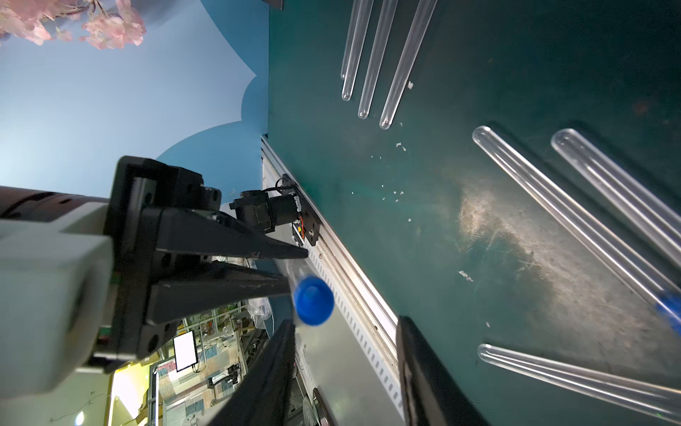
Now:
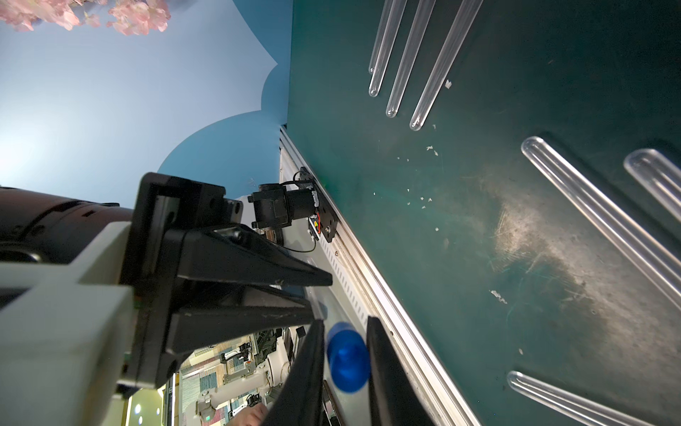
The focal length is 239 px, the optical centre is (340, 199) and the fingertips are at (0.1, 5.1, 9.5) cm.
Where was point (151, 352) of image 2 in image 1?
[131, 323]
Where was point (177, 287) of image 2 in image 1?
[156, 262]
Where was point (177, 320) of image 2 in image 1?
[157, 291]
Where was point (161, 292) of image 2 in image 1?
[140, 264]
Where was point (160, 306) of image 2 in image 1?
[139, 278]
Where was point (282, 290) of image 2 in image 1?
[261, 270]
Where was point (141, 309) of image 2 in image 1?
[120, 284]
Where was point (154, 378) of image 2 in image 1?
[135, 349]
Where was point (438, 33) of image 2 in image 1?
[398, 39]
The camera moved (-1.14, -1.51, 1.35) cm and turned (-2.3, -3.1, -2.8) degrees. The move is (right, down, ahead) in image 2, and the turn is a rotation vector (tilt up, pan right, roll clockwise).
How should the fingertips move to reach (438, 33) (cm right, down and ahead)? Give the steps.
Same point in image 1: (398, 39)
Lens distortion: small
With the camera's turn undone = (398, 39) rotated by (2.3, 3.1, 2.8) degrees = (422, 26)
Parallax in x = 422 - 438 = -16 px
Pixels from centre = 422 - 340 = 82 px
Depth = (focal length · move right - pixels from centre · move ahead) / parallax = (239 · (-1.14) - 82 · 1.35) / (-16) = (-272.46 - 110.7) / (-16) = -383.16 / (-16) = 23.9 cm
Right of the camera ≈ 9.7 cm
Down from the camera ≈ -15.4 cm
From the fingertips = (right, down, depth) - fingertips = (9.7, -15.4, 23.9) - (0.1, 5.1, 9.5) = (9.6, -20.5, 14.4) cm
Between the fingers? no
